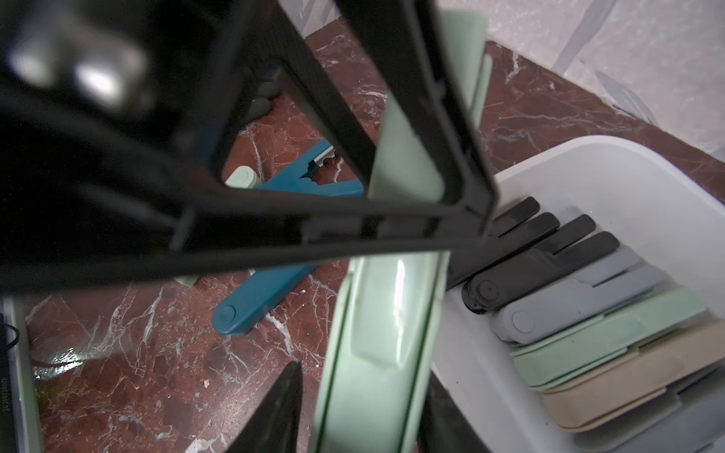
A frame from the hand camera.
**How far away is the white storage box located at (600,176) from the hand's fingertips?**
around 285mm

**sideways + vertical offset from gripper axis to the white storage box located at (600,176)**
right: 228mm and up: 22mm

